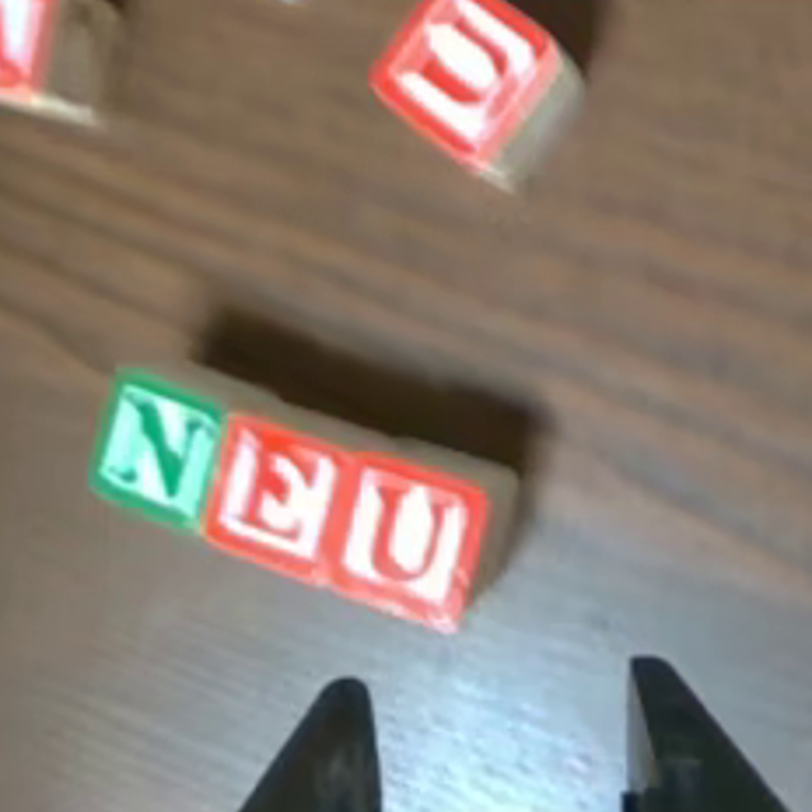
The real-world width of the red-lettered wooden cube at (474, 75) is close to 4.1 centimetres.
